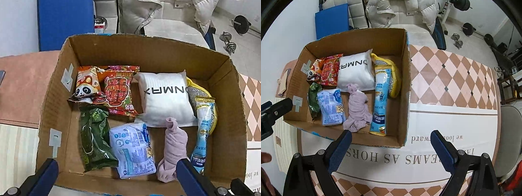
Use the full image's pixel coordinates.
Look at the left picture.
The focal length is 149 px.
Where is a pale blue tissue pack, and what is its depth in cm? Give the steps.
Position in the image: (133, 150)
Endpoints: (126, 123), (137, 176)
Apparent size = sqrt((137 - 126)**2 + (176 - 123)**2) = 54 px
Actual size ~ 9.1 cm
Distance = focal length * actual size / apparent size = 149 * 9.1 / 54 = 25.1 cm
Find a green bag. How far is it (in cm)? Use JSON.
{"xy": [95, 141], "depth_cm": 23.2}
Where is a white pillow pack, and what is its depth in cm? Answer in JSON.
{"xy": [166, 99], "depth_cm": 25.2}
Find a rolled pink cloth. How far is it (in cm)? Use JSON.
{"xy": [173, 150], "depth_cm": 24.0}
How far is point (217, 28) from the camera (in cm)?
126.6
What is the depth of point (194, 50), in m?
0.230
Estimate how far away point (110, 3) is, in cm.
66.4
